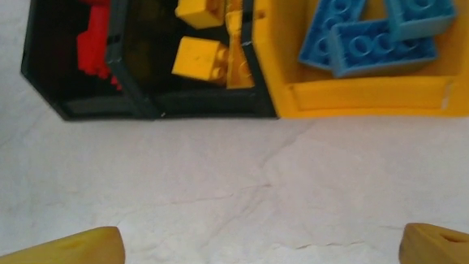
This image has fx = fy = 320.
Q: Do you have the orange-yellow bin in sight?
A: Yes
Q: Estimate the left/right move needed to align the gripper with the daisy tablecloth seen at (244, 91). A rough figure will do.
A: I can't tell, because I don't see any daisy tablecloth.
